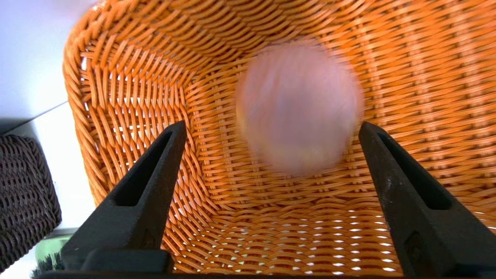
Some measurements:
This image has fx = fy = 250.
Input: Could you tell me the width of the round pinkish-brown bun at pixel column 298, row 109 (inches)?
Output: roughly 3.7 in
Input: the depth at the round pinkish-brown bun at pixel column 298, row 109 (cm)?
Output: Somewhere near 17.7 cm.
